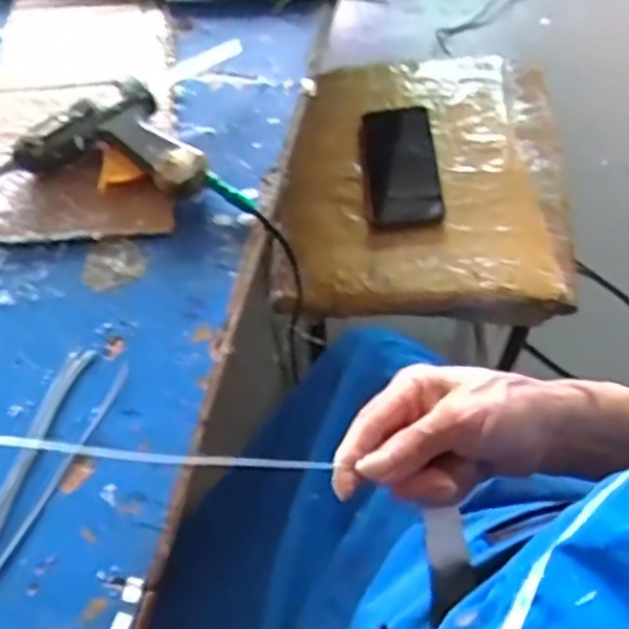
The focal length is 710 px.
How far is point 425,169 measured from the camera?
77.5cm

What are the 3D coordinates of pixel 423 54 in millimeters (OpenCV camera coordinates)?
(244, -587, 1623)

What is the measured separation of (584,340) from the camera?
116.1 cm

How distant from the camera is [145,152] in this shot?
19.83 inches

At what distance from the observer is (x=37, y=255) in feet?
1.616

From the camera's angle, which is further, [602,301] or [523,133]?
[602,301]

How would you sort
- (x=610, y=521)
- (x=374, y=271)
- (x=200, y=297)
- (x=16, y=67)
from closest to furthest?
(x=610, y=521)
(x=200, y=297)
(x=16, y=67)
(x=374, y=271)

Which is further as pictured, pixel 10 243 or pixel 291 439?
pixel 291 439

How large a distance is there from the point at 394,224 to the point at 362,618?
44.3 cm

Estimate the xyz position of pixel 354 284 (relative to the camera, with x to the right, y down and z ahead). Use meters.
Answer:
(0.042, -0.030, 0.737)

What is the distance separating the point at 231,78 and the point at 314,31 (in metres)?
0.082

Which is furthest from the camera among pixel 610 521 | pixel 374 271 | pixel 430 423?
pixel 374 271

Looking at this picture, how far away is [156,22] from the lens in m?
0.601

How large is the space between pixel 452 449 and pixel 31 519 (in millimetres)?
245

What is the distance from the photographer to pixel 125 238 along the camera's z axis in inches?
19.65

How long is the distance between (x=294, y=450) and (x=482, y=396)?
1.021 feet

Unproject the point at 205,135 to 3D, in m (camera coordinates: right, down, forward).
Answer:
(-0.084, -0.137, 0.549)

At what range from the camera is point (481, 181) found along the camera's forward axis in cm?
77.6

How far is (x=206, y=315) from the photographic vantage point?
0.469 m

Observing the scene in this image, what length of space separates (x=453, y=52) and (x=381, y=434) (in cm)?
138.5

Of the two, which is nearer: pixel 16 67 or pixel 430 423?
pixel 430 423

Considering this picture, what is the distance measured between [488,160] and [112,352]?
497mm

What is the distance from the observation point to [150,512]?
408mm
